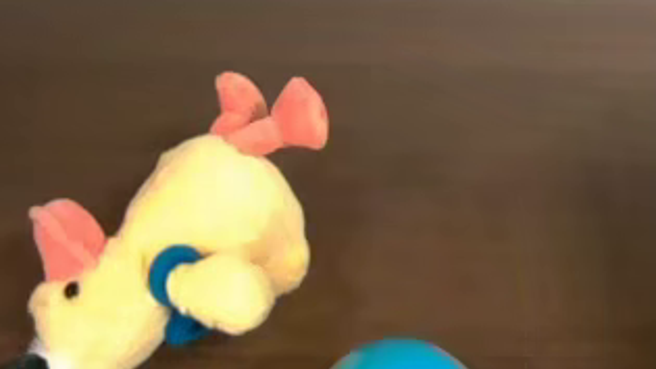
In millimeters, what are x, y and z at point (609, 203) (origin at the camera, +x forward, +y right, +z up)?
(345, 148, -10)

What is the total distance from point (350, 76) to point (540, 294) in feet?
0.713

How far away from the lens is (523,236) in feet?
1.082

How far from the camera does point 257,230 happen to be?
0.904 feet

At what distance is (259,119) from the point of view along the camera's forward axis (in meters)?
0.300

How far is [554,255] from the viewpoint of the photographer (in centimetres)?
31.8

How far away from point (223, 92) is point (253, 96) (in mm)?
14

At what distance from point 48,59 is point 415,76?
0.848ft

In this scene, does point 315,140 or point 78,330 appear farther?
point 315,140

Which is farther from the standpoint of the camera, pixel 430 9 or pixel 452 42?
pixel 430 9

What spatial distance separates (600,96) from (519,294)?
0.191 metres

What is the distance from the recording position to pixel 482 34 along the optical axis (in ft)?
1.649

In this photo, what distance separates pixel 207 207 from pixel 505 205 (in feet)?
0.523

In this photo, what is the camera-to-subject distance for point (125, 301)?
25.4cm

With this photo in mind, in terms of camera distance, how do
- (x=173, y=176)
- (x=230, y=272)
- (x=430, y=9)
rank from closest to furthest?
(x=230, y=272) → (x=173, y=176) → (x=430, y=9)

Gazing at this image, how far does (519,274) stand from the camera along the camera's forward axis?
310 mm

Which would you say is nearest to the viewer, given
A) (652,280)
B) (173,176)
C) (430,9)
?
(173,176)

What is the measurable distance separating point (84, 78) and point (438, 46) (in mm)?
247

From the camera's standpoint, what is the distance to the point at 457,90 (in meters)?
0.440

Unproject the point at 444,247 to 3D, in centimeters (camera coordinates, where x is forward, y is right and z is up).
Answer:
(32.5, 5.7, -3.0)

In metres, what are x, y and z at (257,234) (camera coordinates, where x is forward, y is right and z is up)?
(0.276, -0.028, -0.020)

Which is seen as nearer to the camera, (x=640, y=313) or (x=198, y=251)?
(x=198, y=251)

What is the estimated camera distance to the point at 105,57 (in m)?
0.490
